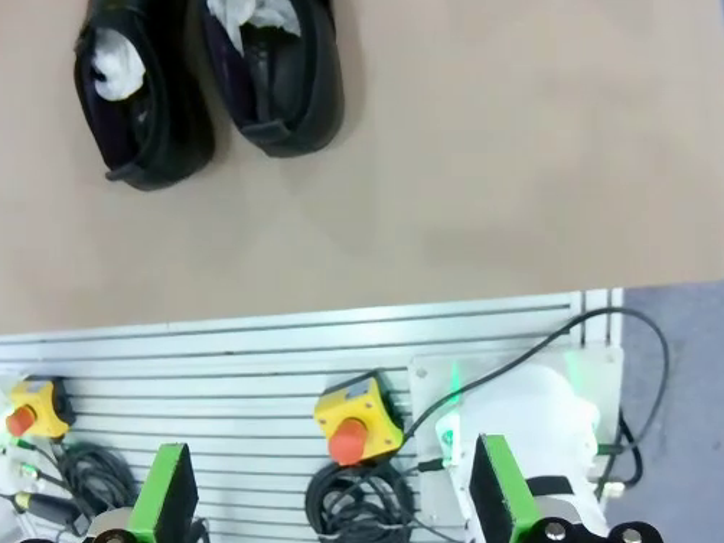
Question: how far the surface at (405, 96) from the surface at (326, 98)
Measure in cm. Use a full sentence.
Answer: Measured in 3D, the distance from the surface at (405, 96) to the surface at (326, 98) is 7.4 centimetres.

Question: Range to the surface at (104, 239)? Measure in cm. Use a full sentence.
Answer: The surface at (104, 239) has a depth from the camera of 44.1 centimetres.

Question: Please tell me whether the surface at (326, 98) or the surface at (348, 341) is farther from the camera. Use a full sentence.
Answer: Between the surface at (348, 341) and the surface at (326, 98), the one that lies farther from the camera is the surface at (348, 341).

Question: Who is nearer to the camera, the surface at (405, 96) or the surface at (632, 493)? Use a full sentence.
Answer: Between the surface at (405, 96) and the surface at (632, 493), the one closer to the camera is the surface at (405, 96).

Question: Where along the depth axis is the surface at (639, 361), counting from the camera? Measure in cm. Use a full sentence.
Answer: Measured from the camera, the surface at (639, 361) is 121.0 centimetres away.

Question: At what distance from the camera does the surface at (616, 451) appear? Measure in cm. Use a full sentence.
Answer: The distance from the camera to the surface at (616, 451) is 51.3 centimetres.

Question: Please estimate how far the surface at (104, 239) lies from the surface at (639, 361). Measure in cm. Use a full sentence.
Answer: As the crow flies, the surface at (104, 239) to the surface at (639, 361) is 125.1 centimetres.

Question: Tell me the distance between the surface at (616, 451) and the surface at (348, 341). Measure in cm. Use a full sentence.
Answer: The distance separating the surface at (616, 451) and the surface at (348, 341) is roughly 33.0 centimetres.

